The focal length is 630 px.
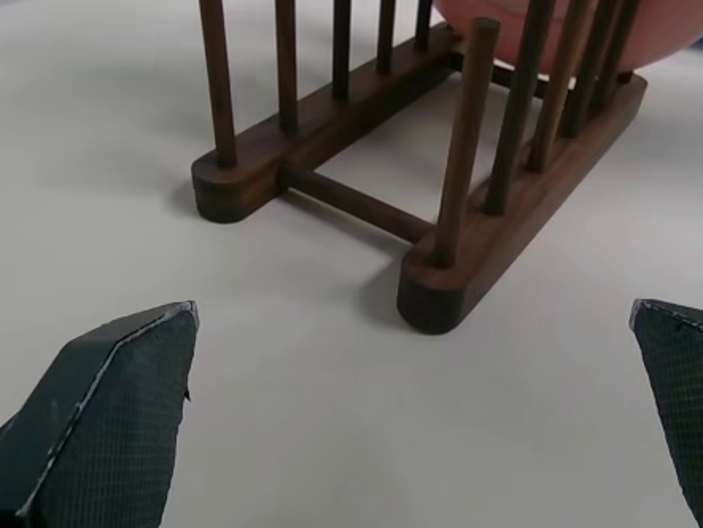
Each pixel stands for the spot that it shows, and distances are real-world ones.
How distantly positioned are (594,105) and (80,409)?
0.283 m

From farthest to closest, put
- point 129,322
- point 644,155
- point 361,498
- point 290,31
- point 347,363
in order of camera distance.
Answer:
point 644,155
point 290,31
point 347,363
point 361,498
point 129,322

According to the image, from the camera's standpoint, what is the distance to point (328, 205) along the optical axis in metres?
0.259

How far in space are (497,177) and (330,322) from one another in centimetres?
7.6

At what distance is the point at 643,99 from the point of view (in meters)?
0.343

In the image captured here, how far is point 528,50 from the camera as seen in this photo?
19.0 cm

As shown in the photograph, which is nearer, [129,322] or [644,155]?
[129,322]

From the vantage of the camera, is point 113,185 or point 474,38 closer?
point 474,38

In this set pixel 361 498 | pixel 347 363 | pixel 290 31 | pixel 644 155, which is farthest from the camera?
pixel 644 155

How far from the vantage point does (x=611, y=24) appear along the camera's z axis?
24.5 cm

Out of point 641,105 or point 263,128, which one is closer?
point 263,128

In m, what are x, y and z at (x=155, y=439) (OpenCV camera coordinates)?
(-0.026, 0.023, 0.083)

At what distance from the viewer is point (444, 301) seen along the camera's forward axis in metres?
0.197

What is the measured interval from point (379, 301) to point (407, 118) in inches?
5.34

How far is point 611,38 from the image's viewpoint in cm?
27.5

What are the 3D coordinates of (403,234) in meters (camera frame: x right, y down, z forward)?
(0.019, -0.011, 0.231)

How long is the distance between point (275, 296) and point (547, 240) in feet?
0.356

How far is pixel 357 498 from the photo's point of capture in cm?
15.1

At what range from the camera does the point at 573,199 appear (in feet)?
0.882

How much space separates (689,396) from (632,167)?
229 millimetres

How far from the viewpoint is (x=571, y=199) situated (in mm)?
269

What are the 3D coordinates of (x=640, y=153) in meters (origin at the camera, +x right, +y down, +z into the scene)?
(0.139, -0.053, 0.301)

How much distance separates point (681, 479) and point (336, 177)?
20.7 cm
